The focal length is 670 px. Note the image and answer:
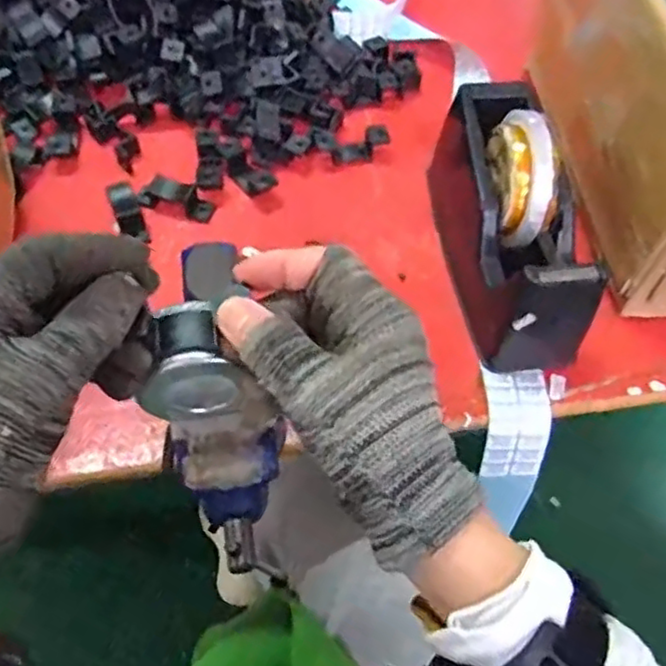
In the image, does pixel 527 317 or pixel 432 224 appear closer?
pixel 527 317

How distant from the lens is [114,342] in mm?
273

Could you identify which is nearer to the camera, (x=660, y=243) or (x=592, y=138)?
(x=660, y=243)

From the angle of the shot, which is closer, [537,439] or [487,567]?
[487,567]

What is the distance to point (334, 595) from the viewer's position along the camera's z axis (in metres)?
0.507

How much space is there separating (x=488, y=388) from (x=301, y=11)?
0.403m

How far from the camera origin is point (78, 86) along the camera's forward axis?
1.935 ft

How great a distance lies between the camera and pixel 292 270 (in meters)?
0.294

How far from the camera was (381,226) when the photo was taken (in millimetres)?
546

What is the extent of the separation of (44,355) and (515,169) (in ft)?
1.053

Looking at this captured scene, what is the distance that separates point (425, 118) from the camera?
0.621 metres

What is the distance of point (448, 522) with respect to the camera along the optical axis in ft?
0.808

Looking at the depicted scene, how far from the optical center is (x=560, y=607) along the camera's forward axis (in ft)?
0.827

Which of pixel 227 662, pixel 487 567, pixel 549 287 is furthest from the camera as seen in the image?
pixel 227 662

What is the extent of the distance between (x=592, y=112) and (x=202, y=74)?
12.91 inches

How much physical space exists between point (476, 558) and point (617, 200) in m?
0.325

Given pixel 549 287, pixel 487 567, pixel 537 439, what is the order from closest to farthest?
1. pixel 487 567
2. pixel 549 287
3. pixel 537 439

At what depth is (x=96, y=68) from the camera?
0.595 metres

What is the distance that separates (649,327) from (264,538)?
1.246ft

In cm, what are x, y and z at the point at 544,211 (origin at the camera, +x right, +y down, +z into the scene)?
(14.2, -8.2, 44.7)

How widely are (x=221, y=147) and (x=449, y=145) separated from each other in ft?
0.628

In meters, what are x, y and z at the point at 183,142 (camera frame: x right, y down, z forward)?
(-0.132, -0.168, 0.591)

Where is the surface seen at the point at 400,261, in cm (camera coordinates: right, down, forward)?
(5.3, -5.6, 52.3)
